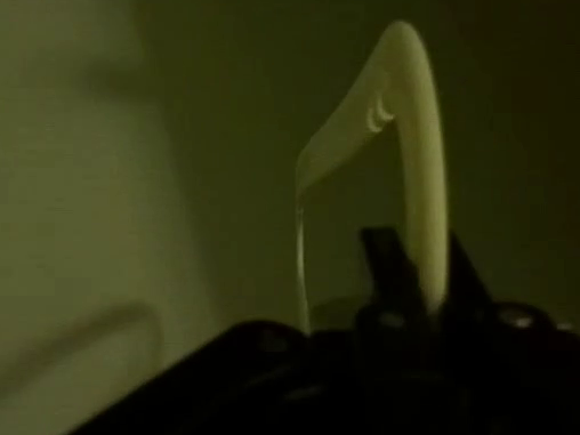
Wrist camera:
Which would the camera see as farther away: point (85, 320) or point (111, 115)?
point (111, 115)
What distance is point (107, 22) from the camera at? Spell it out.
one hundred two centimetres
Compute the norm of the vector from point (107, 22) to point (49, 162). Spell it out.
twenty-two centimetres
